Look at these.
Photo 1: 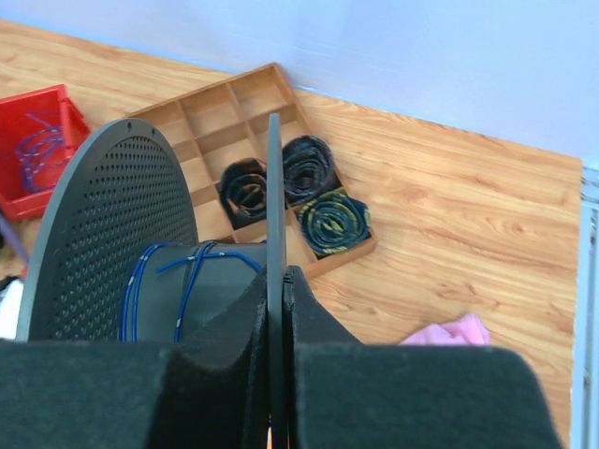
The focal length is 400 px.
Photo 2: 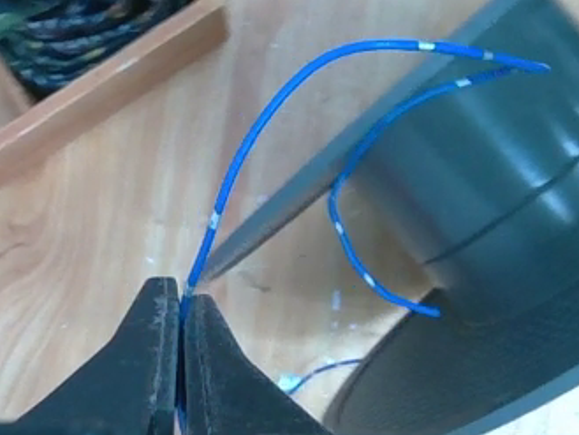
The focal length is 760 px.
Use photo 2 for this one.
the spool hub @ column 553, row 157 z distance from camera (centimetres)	20.4
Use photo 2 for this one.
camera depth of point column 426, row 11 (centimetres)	34.5
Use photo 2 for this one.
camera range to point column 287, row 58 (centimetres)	34.3
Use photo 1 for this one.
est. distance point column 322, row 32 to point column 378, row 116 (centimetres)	16.8
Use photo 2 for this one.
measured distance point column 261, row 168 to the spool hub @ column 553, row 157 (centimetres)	15.8
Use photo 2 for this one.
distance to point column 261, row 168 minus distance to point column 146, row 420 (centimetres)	25.9
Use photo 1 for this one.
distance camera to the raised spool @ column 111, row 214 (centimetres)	14.3
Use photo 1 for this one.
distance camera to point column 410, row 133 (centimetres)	65.8
